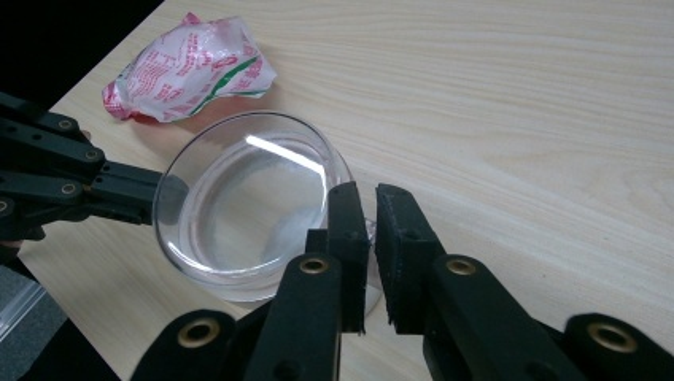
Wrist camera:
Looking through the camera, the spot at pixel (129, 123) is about 37cm away.
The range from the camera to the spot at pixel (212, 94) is 29cm.
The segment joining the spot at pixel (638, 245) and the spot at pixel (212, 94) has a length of 30cm.
